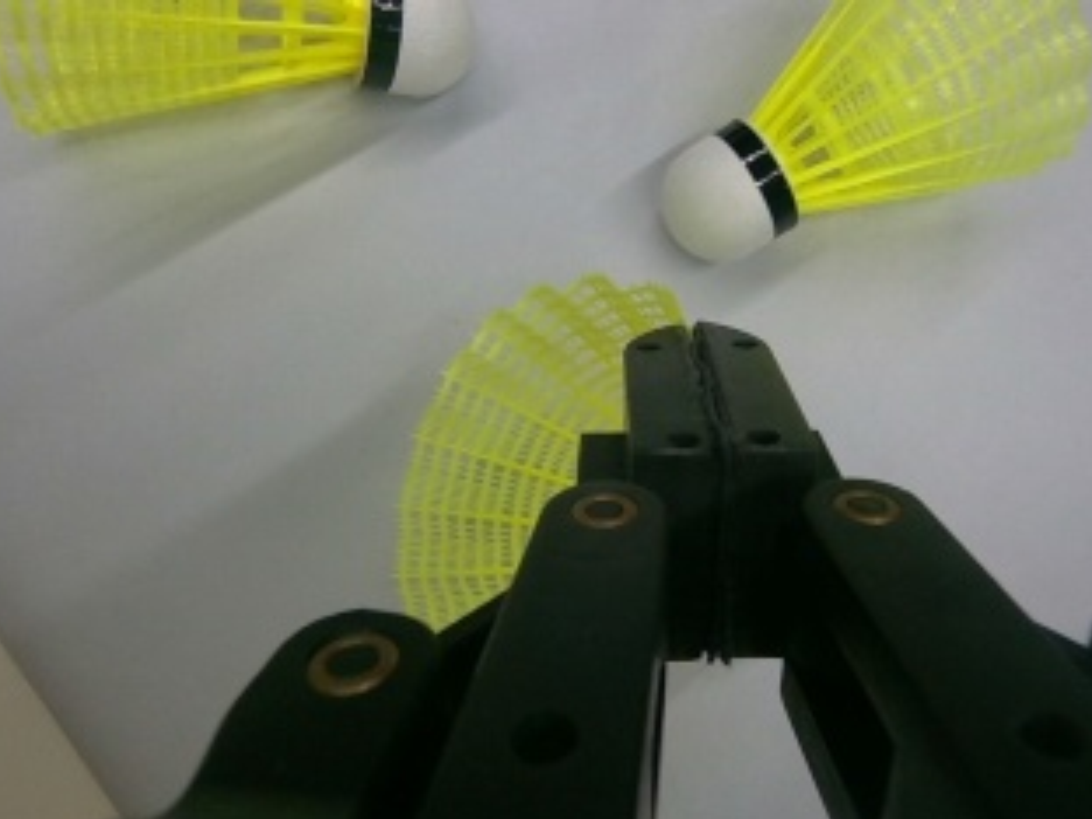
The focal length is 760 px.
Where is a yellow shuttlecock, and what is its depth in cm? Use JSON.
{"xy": [929, 99], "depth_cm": 14.8}
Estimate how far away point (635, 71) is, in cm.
18.3
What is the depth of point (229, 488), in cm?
14.9
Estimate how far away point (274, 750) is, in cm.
5.3
